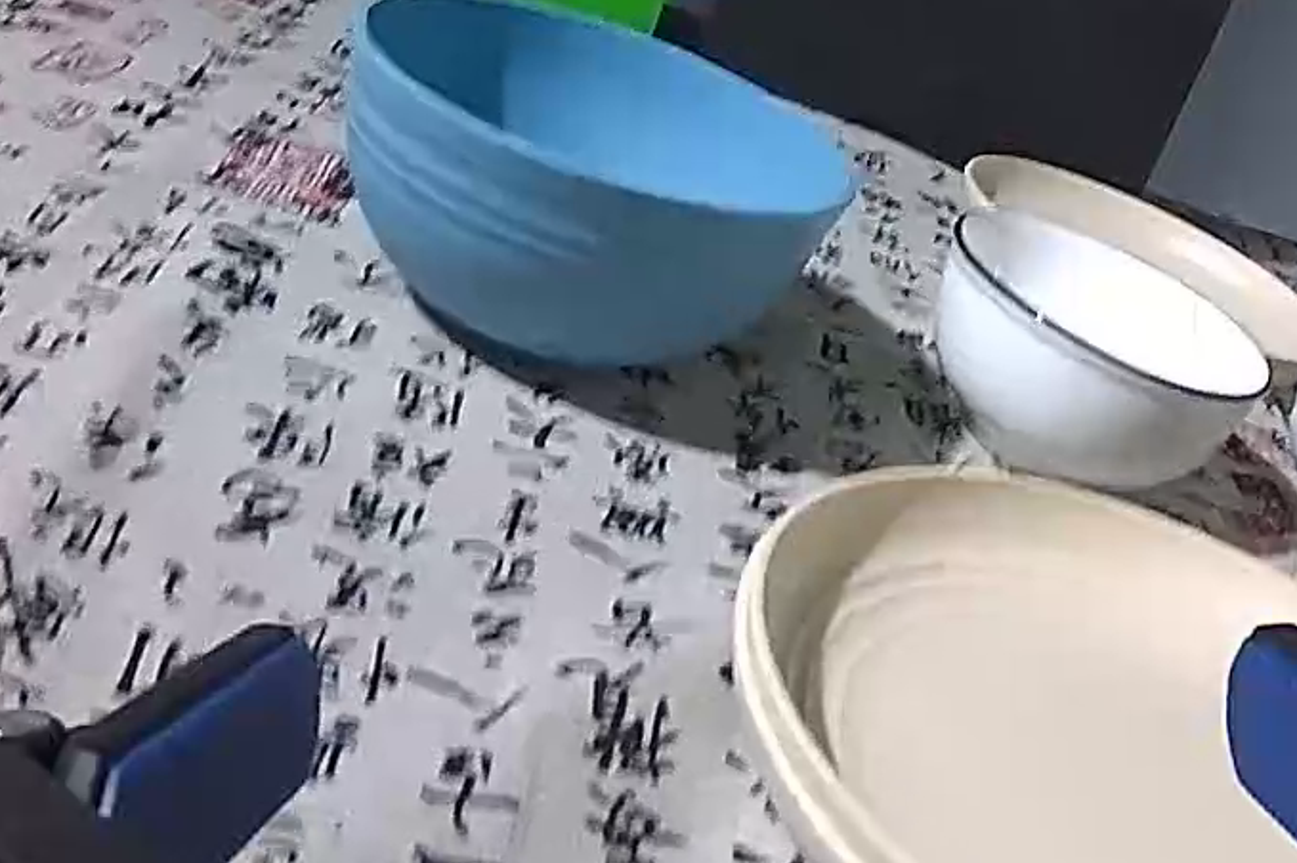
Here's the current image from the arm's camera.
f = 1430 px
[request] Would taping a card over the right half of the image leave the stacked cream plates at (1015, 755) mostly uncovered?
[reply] No.
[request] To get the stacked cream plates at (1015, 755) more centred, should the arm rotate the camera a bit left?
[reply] No.
